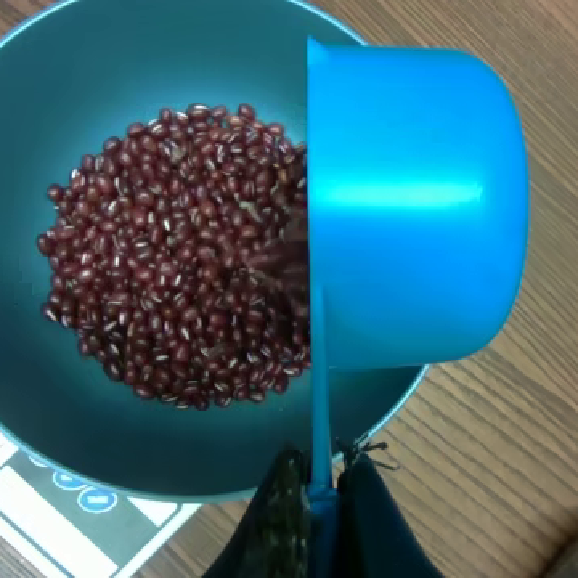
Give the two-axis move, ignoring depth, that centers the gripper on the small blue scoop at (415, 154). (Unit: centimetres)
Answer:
Approximately 1.4 cm to the right and 5.3 cm up.
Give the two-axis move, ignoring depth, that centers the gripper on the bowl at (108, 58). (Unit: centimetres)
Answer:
Approximately 8.3 cm to the left and 6.9 cm up.
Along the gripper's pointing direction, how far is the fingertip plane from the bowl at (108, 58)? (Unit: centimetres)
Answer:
That'd be 13.0 cm.
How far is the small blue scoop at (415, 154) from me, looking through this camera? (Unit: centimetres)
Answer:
It's roughly 9.7 cm from the lens.
